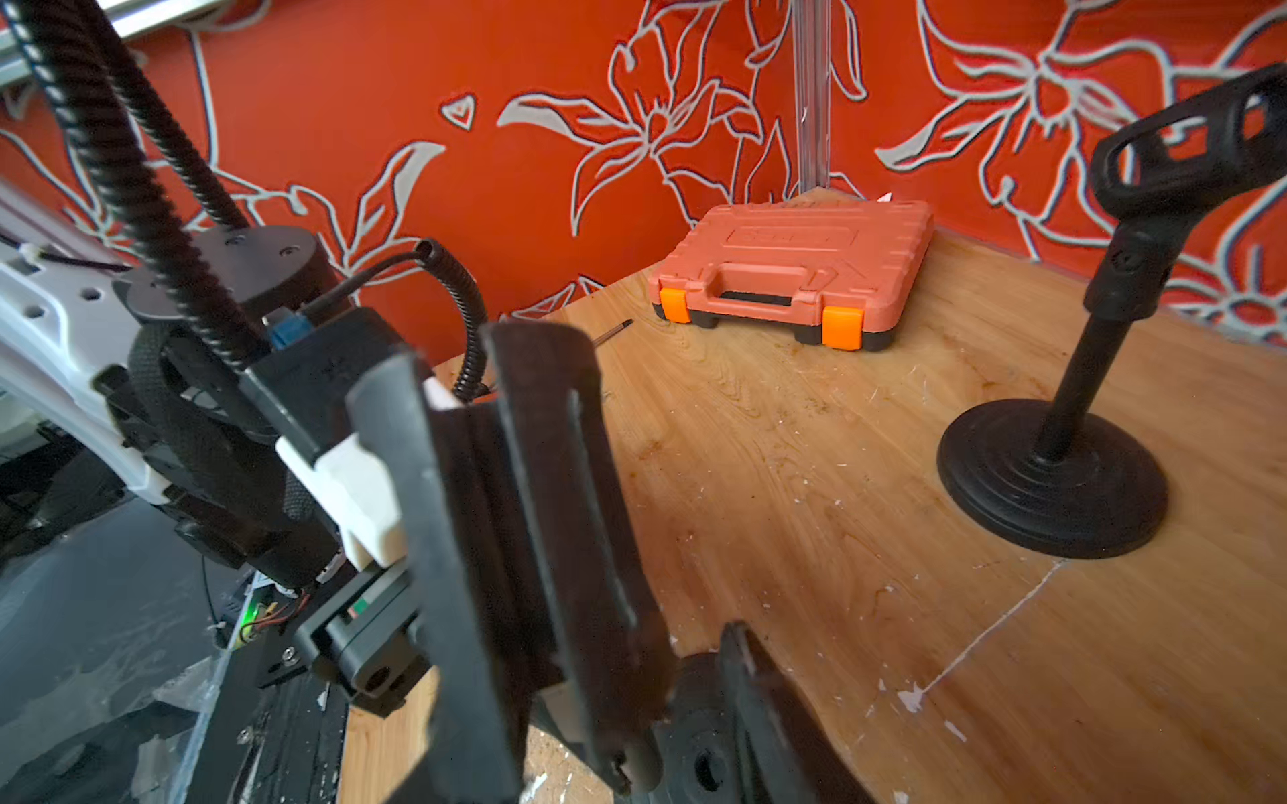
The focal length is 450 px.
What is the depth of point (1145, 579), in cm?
25.2
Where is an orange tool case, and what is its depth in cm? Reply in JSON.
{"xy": [815, 269], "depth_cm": 45.2}
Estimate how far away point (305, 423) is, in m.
0.092
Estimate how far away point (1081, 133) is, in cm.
40.8
